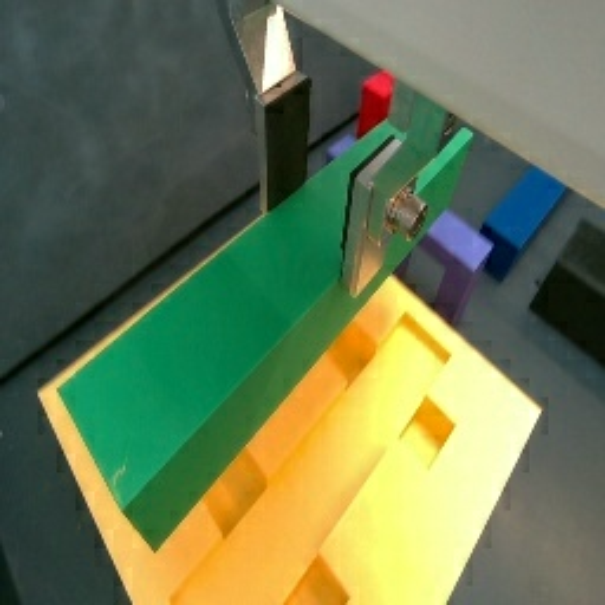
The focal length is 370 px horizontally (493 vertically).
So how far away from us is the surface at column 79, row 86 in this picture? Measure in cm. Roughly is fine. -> ~32 cm
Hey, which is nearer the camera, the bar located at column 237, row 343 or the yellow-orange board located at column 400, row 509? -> the bar
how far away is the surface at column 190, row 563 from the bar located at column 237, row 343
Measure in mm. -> ~120 mm
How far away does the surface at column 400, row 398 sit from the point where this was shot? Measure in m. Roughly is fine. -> ~0.25 m
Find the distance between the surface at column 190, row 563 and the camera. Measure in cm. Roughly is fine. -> ~19 cm
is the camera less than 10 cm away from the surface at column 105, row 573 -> no
